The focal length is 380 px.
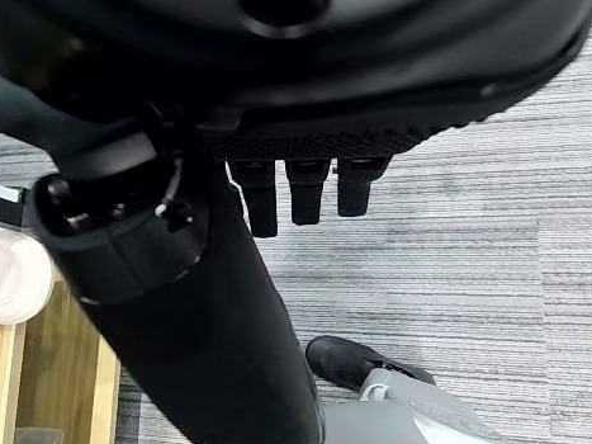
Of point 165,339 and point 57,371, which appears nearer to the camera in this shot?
point 165,339

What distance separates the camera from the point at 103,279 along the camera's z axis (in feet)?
0.196

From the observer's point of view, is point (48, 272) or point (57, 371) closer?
point (48, 272)

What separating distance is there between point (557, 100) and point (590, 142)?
0.077 m

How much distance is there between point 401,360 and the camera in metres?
0.554

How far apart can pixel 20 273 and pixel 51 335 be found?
0.268 m

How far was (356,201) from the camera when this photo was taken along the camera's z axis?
0.138m

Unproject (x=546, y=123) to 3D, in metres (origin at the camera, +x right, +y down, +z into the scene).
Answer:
(0.363, -0.141, 0.612)

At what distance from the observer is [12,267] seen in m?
0.336

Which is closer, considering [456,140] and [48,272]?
[48,272]

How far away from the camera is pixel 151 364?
7.1cm

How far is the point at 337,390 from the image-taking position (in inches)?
21.75

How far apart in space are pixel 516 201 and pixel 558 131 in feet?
0.392

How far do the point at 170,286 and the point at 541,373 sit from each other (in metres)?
0.618

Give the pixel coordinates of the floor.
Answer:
(519, 245)

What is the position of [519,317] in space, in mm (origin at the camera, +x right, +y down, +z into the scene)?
(307, 134, 552)

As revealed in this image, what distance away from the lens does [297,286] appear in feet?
1.969

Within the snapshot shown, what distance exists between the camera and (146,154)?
0.195 ft
